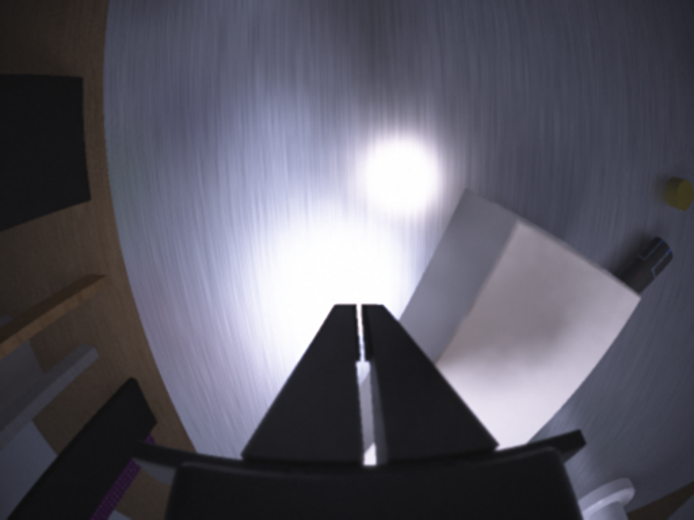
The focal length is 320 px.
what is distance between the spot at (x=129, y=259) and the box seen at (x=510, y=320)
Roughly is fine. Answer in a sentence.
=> The direct distance between the spot at (x=129, y=259) and the box seen at (x=510, y=320) works out to 0.22 m.
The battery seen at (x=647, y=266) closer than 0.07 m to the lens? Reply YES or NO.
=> NO
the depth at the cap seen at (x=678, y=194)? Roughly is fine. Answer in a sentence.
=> The range from the camera to the cap seen at (x=678, y=194) is 0.11 m.
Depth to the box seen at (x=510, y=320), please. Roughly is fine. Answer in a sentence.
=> The box seen at (x=510, y=320) appears at a camera distance of 0.09 m.
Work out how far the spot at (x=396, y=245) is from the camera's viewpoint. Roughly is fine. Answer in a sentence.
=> Measured from the camera, the spot at (x=396, y=245) is 0.16 m away.
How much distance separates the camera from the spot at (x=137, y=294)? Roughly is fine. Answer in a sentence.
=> From where the picture was taken, the spot at (x=137, y=294) is about 0.19 m away.
